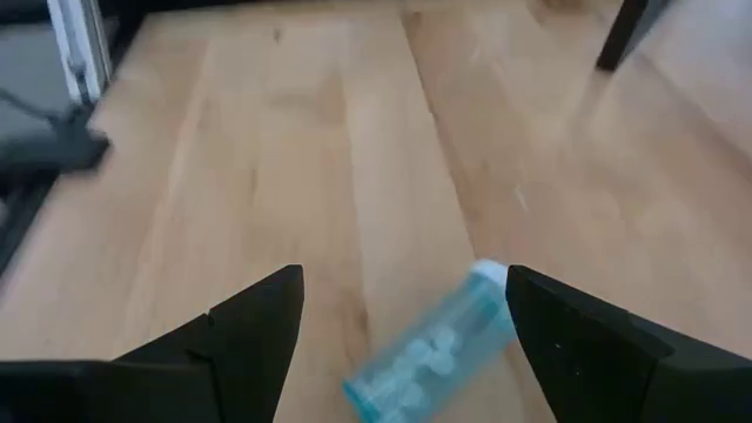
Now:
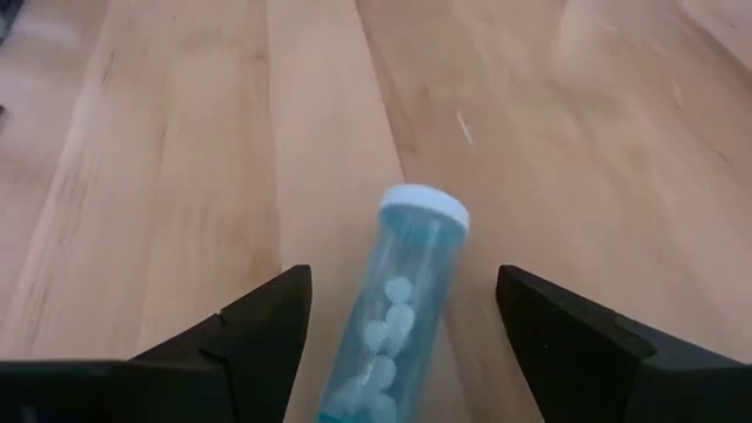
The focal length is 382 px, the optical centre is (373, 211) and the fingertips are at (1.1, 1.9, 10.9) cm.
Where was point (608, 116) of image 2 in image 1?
[641, 196]
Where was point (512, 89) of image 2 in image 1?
[560, 168]
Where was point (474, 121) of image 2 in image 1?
[529, 196]
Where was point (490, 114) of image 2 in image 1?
[543, 190]
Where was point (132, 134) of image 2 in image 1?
[227, 175]
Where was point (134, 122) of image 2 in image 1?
[229, 165]
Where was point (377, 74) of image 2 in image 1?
[443, 147]
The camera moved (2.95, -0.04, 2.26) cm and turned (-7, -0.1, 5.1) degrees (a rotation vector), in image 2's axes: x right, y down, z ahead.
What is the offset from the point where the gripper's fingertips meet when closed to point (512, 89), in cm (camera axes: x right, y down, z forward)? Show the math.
Same point in image 1: (560, 168)
Lens distortion: small
With the camera's turn undone = (560, 168) rotated by (7, 0.1, -5.1) degrees = (559, 103)
Parallax in x = 559 − 512 = 47 px
Pixels from centre = 559 − 373 = 186 px
Depth = (focal length × move right − pixels from centre × move ahead) / parallax = (382 × 2.95 − 186 × 2.26) / 47 = (1126.9 − 420.36) / 47 = 706.54 / 47 = 15.0 cm
Right of the camera = (x − centre x) × depth / focal length = (512 − 373) × 15.0 / 382 = 5.5 cm
Down from the camera = (y − centre y) × depth / focal length = (89 − 211) × 15.0 / 382 = -4.8 cm
From the fingertips = (right, down, depth) − fingertips = (5.5, -4.8, 15.0) − (1.1, 1.9, 10.9) = (4.4, -6.7, 4.1) cm
Would the fingertips close on that exact spot? no
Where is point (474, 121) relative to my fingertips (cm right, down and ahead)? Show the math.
Same point in image 1: (529, 196)
Lens distortion: small
With the camera's turn undone = (529, 196) rotated by (7, 0.1, -5.1) degrees = (528, 135)
Parallax in x = 528 − 474 = 54 px
Pixels from centre = 528 − 373 = 155 px
Depth = (focal length × move right − pixels from centre × move ahead) / parallax = (382 × 2.95 − 155 × 2.26) / 54 = (1126.9 − 350.3) / 54 = 776.6 / 54 = 14.4 cm
Right of the camera = (x − centre x) × depth / focal length = (474 − 373) × 14.4 / 382 = 3.8 cm
Down from the camera = (y − centre y) × depth / focal length = (121 − 211) × 14.4 / 382 = -3.4 cm
From the fingertips = (right, down, depth) − fingertips = (3.8, -3.4, 14.4) − (1.1, 1.9, 10.9) = (2.7, -5.3, 3.5) cm
Would the fingertips close on that exact spot? no
